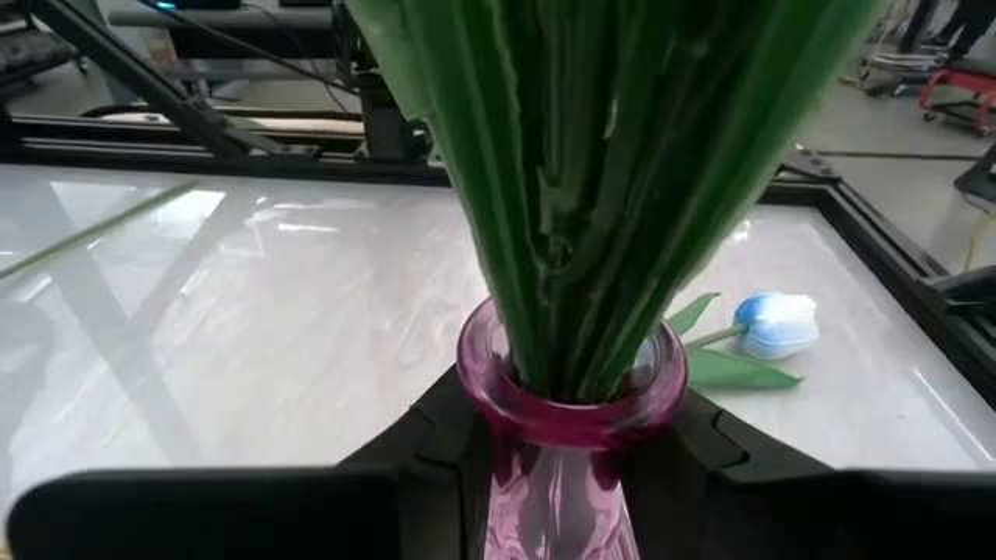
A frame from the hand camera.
1. By how much, and which way, is the green stem seen at (738, 329) off to the side of the gripper, in cm? No need to be exact.
12 cm to the right, roughly.
2. How far are the pincers' tips from the pink vase, in cm? No need to be exact.
3 cm away.
